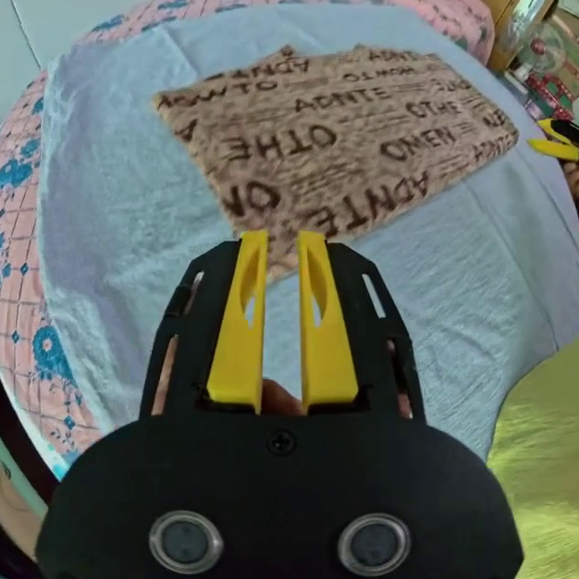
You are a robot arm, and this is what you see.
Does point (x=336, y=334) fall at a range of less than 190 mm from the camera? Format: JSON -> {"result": true}
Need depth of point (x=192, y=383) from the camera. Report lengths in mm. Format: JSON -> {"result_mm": 67}
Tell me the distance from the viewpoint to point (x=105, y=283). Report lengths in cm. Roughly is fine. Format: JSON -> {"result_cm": 28}
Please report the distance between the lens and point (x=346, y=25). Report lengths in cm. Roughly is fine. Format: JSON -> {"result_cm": 51}
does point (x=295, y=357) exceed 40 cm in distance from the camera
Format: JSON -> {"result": false}
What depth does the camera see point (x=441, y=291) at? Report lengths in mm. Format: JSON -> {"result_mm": 359}
